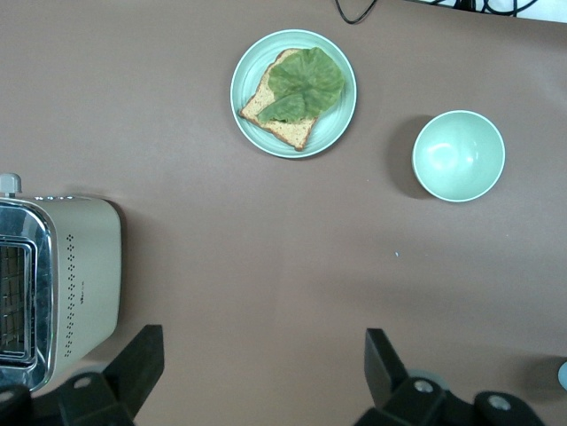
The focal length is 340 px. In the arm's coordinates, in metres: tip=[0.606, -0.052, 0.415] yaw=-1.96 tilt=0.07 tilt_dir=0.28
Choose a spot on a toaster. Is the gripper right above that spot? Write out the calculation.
Toaster: at (59, 241)
Where the gripper would land: (291, 245)
Offset right in the picture ≈ -0.286 m
Offset up in the picture ≈ 0.026 m
Picture right, in the arm's axes = (cos(yaw), sin(yaw)) = (cos(-1.96), sin(-1.96)) = (-0.379, -0.925)
Picture up, in the arm's axes = (-sin(yaw), cos(yaw)) = (0.925, -0.379)
Move = offset right × picture right + offset up × picture up = -0.286 × (-0.379, -0.925) + 0.026 × (0.925, -0.379) = (0.132, 0.255) m
Target = tip + move = (0.606, -0.052) + (0.132, 0.255) = (0.738, 0.203) m
Length of the move = √(0.132² + 0.255²) = 0.287 m
Lined up (within 0.02 m)? 0.287 ≥ 0.02, so no
